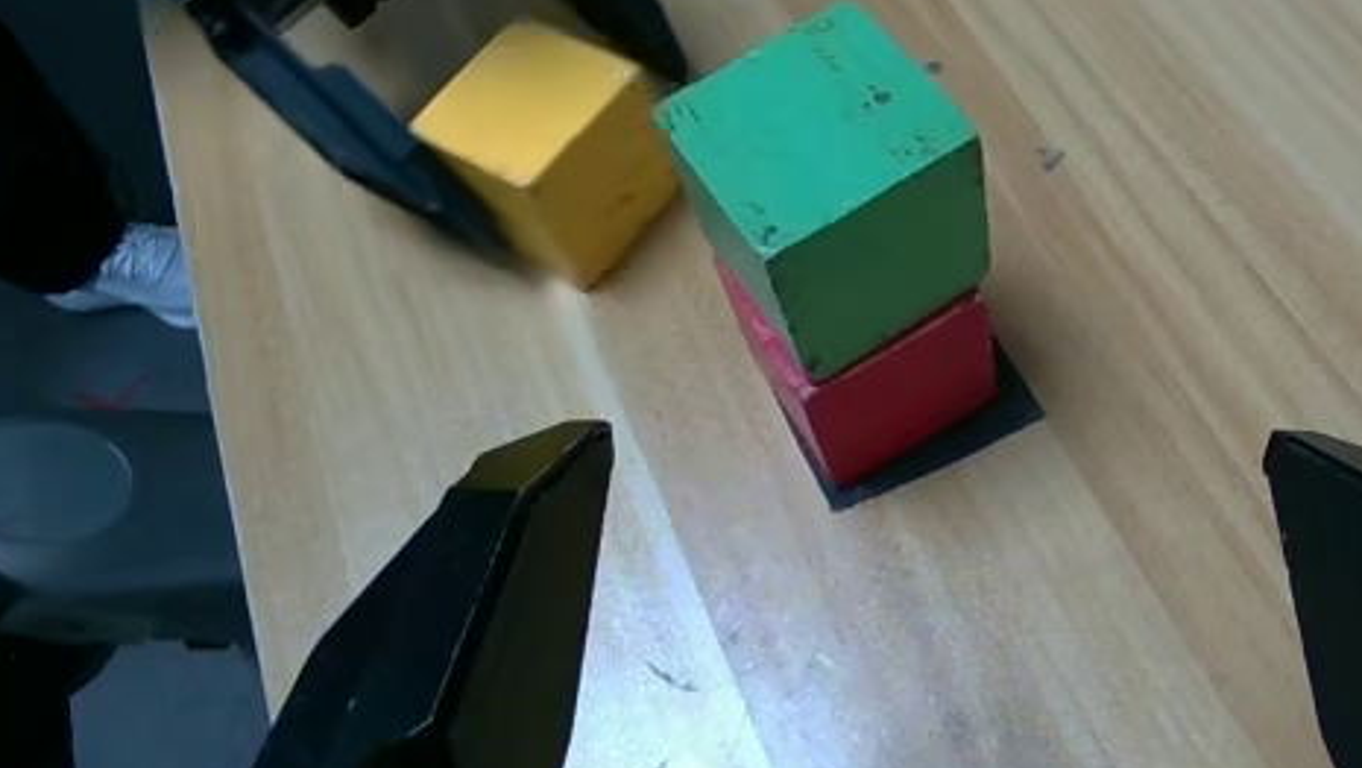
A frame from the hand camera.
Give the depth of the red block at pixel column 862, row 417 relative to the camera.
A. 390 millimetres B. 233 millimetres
B.
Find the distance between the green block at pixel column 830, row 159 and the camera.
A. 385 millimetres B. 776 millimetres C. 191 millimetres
C.
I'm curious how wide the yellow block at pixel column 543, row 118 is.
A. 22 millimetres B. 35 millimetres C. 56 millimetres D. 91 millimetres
C.
